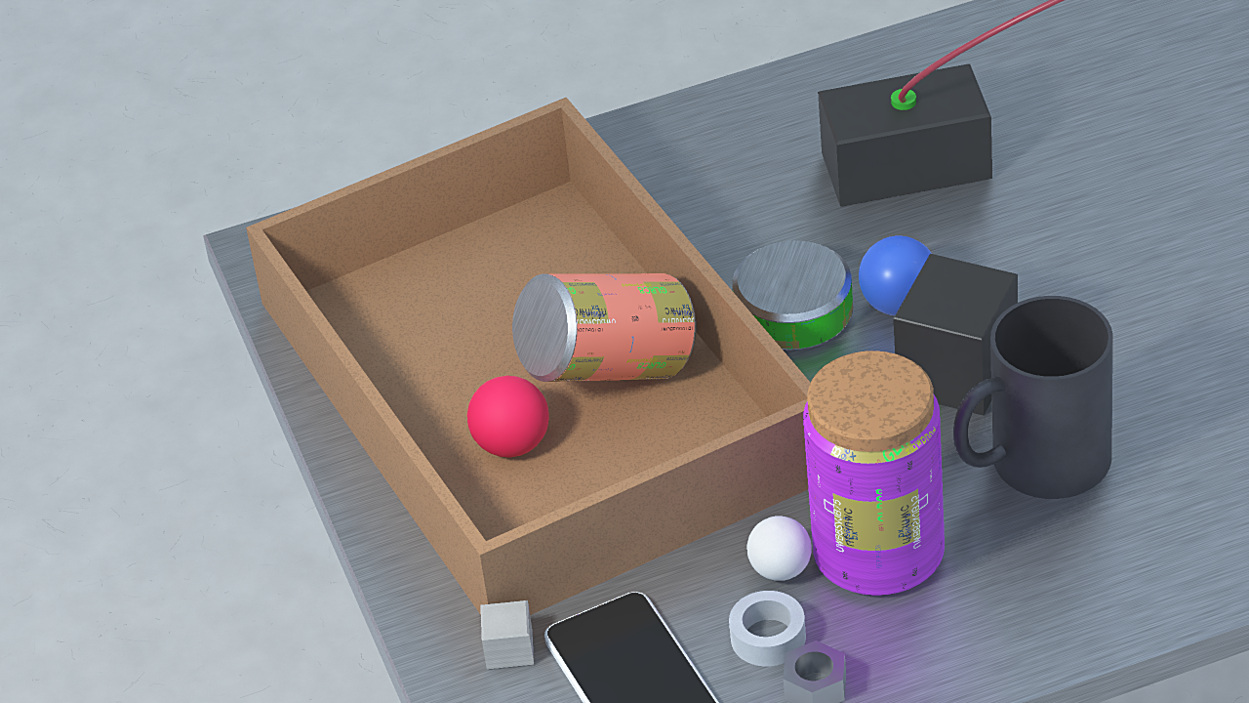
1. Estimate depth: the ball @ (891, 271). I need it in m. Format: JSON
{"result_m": 2.56}
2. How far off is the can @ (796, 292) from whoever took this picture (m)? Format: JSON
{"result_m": 2.57}
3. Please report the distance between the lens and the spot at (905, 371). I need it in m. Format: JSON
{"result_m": 2.34}
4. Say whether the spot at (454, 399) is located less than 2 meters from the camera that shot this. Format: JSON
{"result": false}
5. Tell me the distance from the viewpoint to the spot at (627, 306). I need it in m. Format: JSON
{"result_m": 2.49}
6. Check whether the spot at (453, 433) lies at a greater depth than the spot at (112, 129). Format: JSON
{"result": false}
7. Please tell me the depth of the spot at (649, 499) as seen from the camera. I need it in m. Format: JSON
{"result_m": 2.41}
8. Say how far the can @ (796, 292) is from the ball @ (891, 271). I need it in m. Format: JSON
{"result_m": 0.07}
